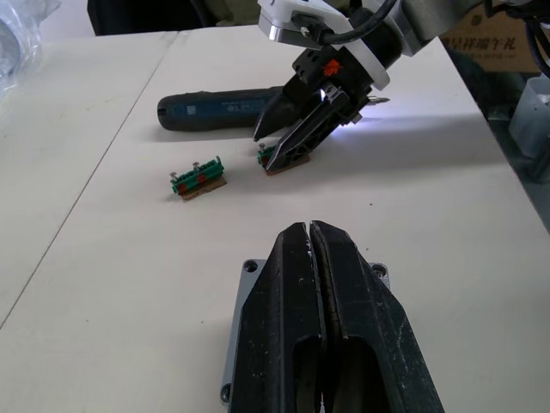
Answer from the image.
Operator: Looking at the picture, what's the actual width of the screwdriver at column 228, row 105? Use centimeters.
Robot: around 3.6 cm
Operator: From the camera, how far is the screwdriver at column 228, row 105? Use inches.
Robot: around 13.0 in
